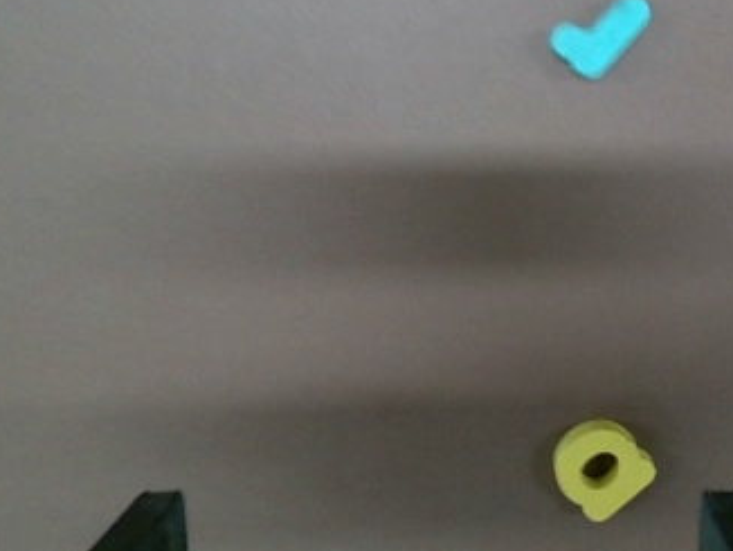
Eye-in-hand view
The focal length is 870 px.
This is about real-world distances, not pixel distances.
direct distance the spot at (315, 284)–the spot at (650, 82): 4 inches
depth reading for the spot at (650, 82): 9 inches
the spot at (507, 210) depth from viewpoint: 9 inches
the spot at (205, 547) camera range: 11 inches
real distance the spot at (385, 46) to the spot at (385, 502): 5 inches
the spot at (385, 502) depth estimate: 10 inches
